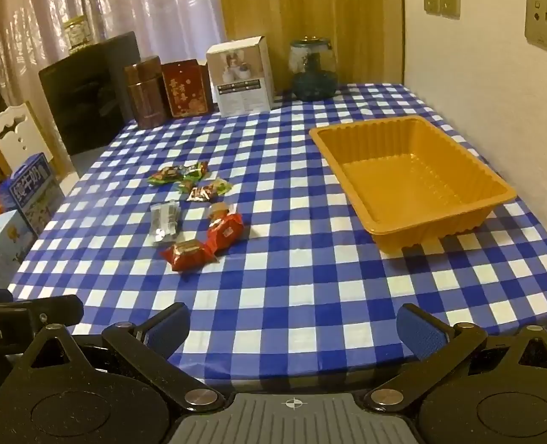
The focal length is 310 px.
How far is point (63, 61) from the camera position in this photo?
80.5 cm

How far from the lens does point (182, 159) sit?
2.047 ft

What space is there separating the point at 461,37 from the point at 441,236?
0.432 metres

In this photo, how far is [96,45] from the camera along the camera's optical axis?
78.8 centimetres

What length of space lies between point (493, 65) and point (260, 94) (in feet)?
1.724

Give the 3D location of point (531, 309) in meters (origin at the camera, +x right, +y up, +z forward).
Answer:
(0.278, -0.094, 0.250)

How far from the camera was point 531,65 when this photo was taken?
29.9 centimetres

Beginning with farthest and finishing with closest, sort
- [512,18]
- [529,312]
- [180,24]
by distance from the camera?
[180,24]
[512,18]
[529,312]

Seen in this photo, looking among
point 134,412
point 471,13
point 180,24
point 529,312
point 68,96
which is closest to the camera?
point 134,412

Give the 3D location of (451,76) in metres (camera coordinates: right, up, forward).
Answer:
(0.375, 0.315, 0.549)

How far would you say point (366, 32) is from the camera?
742 millimetres

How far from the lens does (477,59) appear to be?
1.432ft

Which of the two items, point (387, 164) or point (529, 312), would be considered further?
point (387, 164)

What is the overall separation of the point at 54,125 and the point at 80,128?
0.851 meters

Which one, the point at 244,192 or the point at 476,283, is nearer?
the point at 476,283

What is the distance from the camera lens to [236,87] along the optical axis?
0.723 meters

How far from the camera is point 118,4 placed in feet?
4.213

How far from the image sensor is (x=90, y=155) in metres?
1.049

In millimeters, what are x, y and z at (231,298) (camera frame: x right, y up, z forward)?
(-47, -84, 341)

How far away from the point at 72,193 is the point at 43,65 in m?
1.582

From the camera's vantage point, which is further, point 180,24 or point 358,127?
point 180,24

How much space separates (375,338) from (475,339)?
222 mm

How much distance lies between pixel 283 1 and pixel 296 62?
0.622ft
